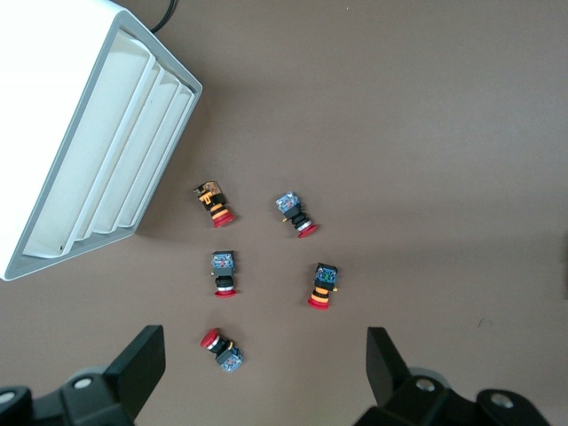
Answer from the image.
**Question:** Is the red buttons at (223, 351) out past 1 m from the camera?
**Answer:** No.

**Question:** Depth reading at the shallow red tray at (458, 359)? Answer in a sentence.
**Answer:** I can't answer that: there isn't a shallow red tray in the photo.

**Question:** Please determine how far apart the surface at (456, 106) and the surface at (509, 366) are. Tell me briefly.
**Answer:** They're about 0.488 m apart.

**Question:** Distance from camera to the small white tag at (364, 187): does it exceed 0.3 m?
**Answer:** The camera can't see the small white tag from here.

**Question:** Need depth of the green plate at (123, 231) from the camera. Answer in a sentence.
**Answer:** I can't tell, because I don't see any green plate.

